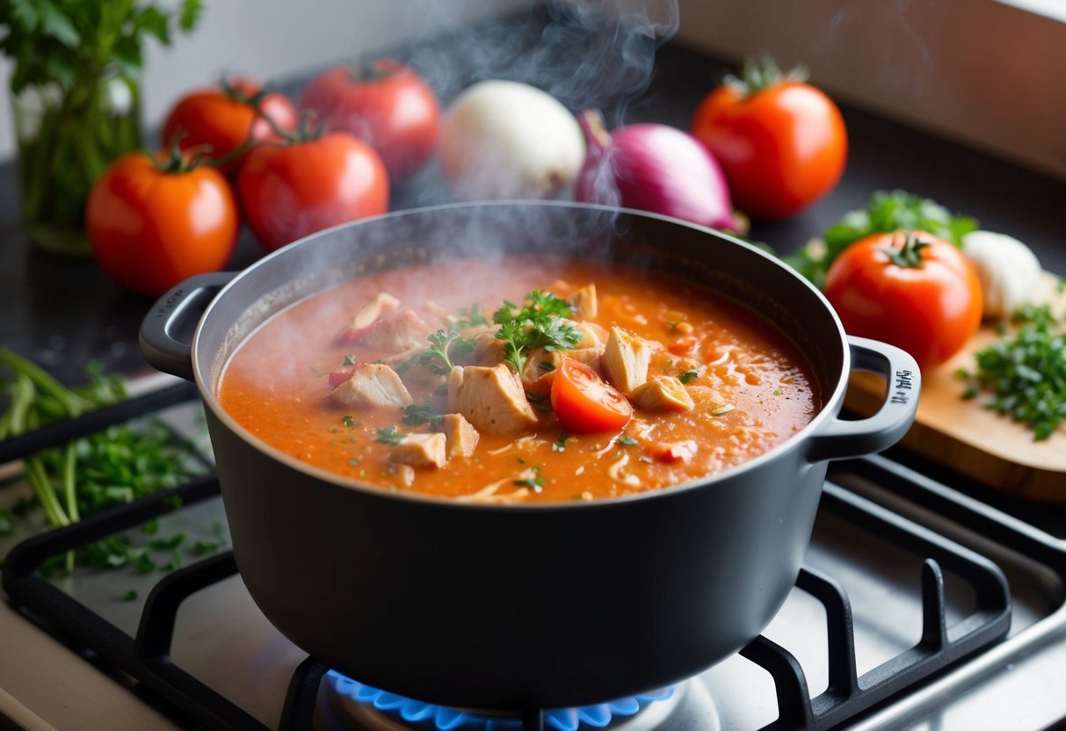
Is the breadth of the chicken chunk seen at [489, 399] smaller than 0.5 inches? No.
Please work out how wide the white onion seen at [509, 143] is. About 3.0 inches.
what length is the chicken chunk seen at [489, 399] About 1.4 inches.
Sanity check: how long is the red onion seen at [654, 171] really? About 3.1 inches.
how wide the red tomato seen at [907, 293] is? About 2.9 inches.
Which sits further from the lens, the red onion seen at [654, 171] or the chicken chunk seen at [489, 399]? The red onion.
For the black pot seen at [546, 554], is its width over 12 inches? No.
